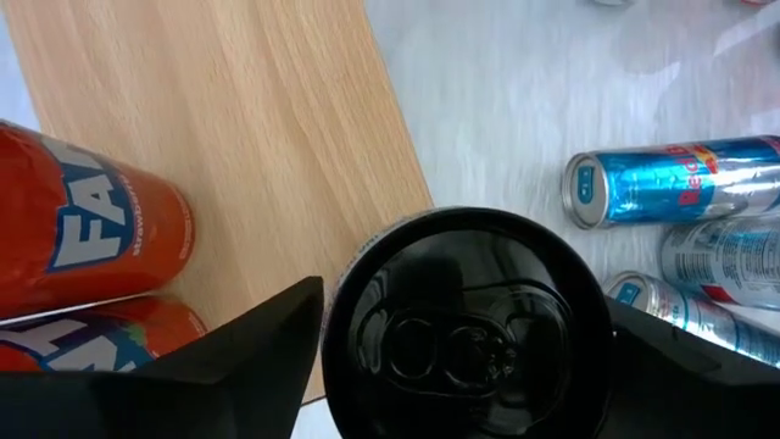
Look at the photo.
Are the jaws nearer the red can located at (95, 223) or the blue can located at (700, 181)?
The red can
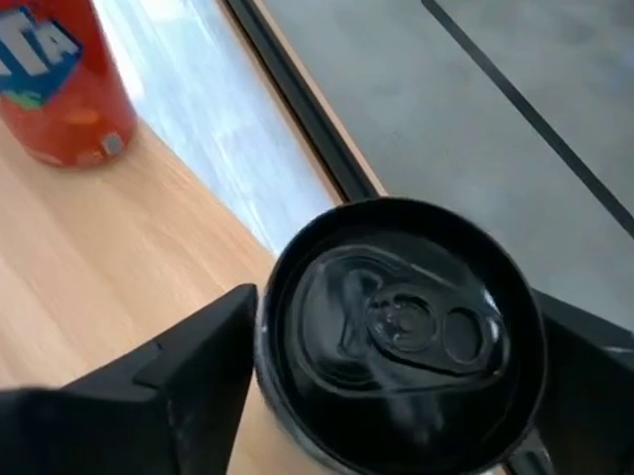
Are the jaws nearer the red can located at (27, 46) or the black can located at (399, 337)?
The black can
